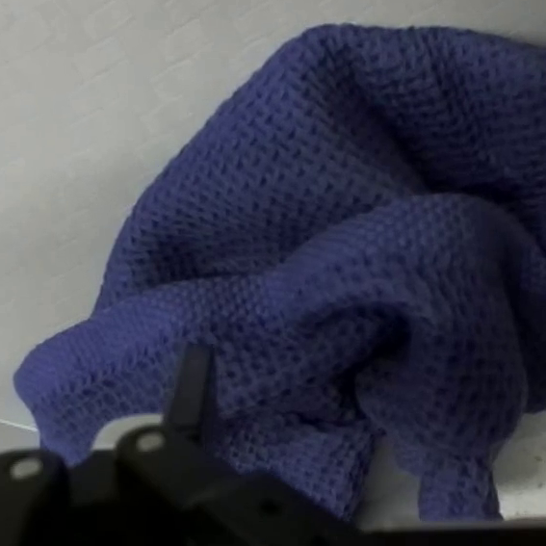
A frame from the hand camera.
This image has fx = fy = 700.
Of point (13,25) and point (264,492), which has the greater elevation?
Point (264,492).

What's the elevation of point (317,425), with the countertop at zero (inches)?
1.5 inches.

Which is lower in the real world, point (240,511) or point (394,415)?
Point (394,415).

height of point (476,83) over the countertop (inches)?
0.7 inches.

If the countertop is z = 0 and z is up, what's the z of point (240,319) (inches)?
1.5 inches.

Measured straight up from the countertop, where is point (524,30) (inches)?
0.0 inches.

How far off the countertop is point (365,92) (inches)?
0.6 inches.

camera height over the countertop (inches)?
8.8 inches.

